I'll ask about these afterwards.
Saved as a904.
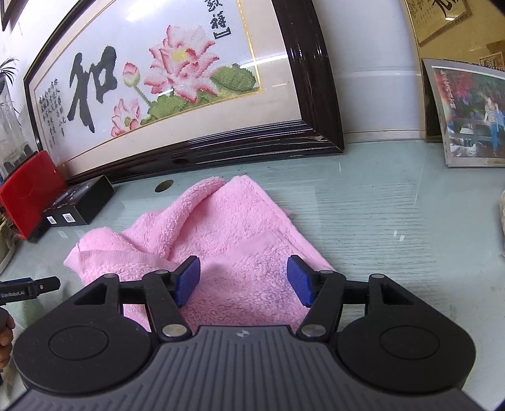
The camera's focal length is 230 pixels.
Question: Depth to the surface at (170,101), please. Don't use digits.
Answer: thirty-three centimetres

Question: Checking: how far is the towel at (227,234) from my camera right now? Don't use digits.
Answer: nineteen centimetres

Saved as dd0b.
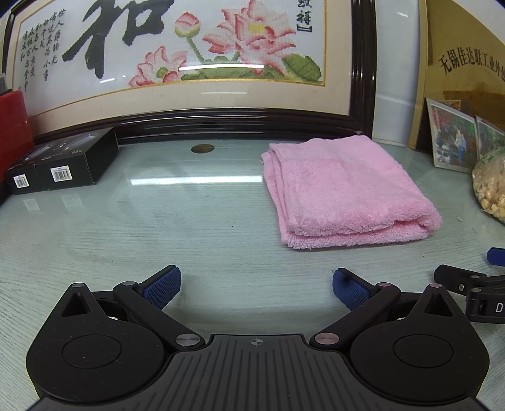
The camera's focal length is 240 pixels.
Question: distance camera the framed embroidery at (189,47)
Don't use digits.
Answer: twenty-nine centimetres

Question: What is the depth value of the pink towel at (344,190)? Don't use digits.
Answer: twenty centimetres

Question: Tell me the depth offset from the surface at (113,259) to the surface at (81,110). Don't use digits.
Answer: fifteen centimetres

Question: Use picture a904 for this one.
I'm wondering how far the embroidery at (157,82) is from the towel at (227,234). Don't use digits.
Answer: twenty-nine centimetres

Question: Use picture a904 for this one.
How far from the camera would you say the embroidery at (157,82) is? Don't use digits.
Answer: thirty-two centimetres

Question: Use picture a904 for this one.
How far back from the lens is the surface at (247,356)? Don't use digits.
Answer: five centimetres

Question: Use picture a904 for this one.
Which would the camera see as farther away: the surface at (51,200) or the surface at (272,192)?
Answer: the surface at (51,200)

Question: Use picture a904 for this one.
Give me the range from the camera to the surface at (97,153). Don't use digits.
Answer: forty-four centimetres

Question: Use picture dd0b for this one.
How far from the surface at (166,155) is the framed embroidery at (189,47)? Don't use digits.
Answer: eighteen centimetres

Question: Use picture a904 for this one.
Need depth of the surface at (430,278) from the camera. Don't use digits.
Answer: twelve centimetres

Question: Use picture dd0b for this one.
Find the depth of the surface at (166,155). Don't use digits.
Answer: thirty-one centimetres

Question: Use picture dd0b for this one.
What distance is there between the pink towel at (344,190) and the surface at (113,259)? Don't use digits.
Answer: twenty-one centimetres

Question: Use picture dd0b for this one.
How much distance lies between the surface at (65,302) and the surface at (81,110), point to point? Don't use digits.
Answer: forty-one centimetres

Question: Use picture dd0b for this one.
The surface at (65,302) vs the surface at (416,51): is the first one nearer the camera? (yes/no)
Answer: yes

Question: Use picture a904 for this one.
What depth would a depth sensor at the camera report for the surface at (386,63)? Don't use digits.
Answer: twenty-five centimetres

